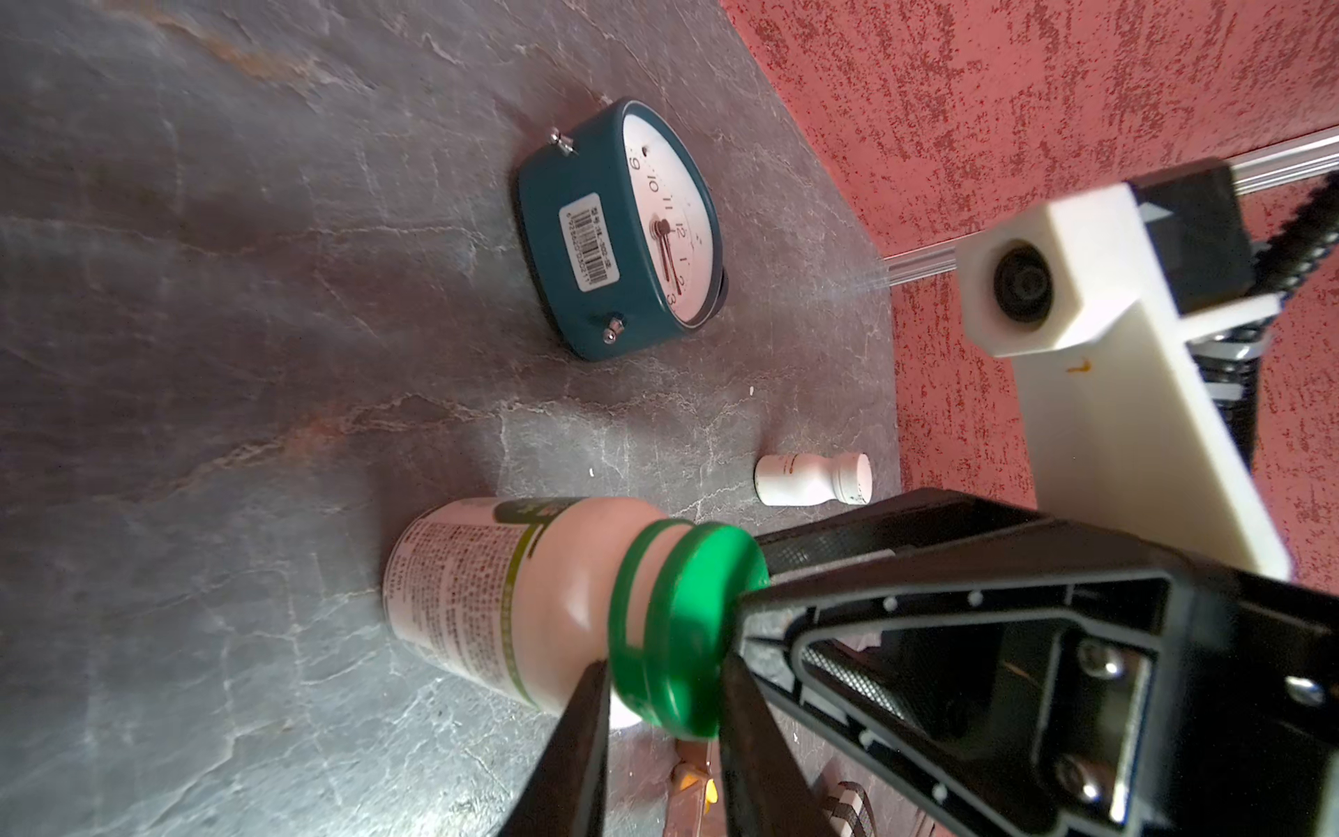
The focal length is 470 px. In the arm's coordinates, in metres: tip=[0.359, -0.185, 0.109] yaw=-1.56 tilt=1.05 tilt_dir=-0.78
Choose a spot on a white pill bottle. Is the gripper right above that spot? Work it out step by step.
White pill bottle: pixel (523, 588)
Spot straight below the gripper: (660, 688)
Gap right in the image ≈ -0.011 m
Gap up in the image ≈ 0.016 m
Image right, in the arm's axes = (cos(yaw), sin(yaw)) = (cos(-1.56), sin(-1.56)) = (0.011, -1.000)
Image up, in the arm's axes = (-sin(yaw), cos(yaw)) = (1.000, 0.011)
Move = gap right * image right + gap up * image up = -0.011 * (0.011, -1.000) + 0.016 * (1.000, 0.011) = (0.016, 0.011) m
Goal = tip + move = (0.359, -0.185) + (0.016, 0.011) = (0.375, -0.174) m
Distance to move = sqrt(0.016^2 + 0.011^2) = 0.019 m
Lined up (within 0.02 m)? 0.019 < 0.02, so yes
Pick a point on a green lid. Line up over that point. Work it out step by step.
Green lid: pixel (667, 675)
Spot straight below the gripper: (660, 688)
Gap right in the image ≈ -0.006 m
Gap up in the image ≈ 0.005 m
Image right, in the arm's axes = (cos(yaw), sin(yaw)) = (cos(-1.56), sin(-1.56)) = (0.011, -1.000)
Image up, in the arm's axes = (-sin(yaw), cos(yaw)) = (1.000, 0.011)
Move = gap right * image right + gap up * image up = -0.006 * (0.011, -1.000) + 0.005 * (1.000, 0.011) = (0.005, 0.006) m
Goal = tip + move = (0.359, -0.185) + (0.005, 0.006) = (0.364, -0.179) m
Distance to move = sqrt(0.005^2 + 0.006^2) = 0.008 m
Lined up before moving (within 0.02 m)? 0.008 < 0.02, so yes
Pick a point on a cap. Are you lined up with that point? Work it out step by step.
Cap: pixel (853, 478)
Spot straight below the gripper: (660, 688)
Gap right in the image ≈ 0.230 m
Gap up in the image ≈ 0.053 m
Image right, in the arm's axes = (cos(yaw), sin(yaw)) = (cos(-1.56), sin(-1.56)) = (0.011, -1.000)
Image up, in the arm's axes = (-sin(yaw), cos(yaw)) = (1.000, 0.011)
Move = gap right * image right + gap up * image up = 0.230 * (0.011, -1.000) + 0.053 * (1.000, 0.011) = (0.056, -0.229) m
Goal = tip + move = (0.359, -0.185) + (0.056, -0.229) = (0.415, -0.414) m
Distance to move = sqrt(0.056^2 + (-0.229)^2) = 0.236 m
Lined up (within 0.02 m)? 0.236 >= 0.02, so no
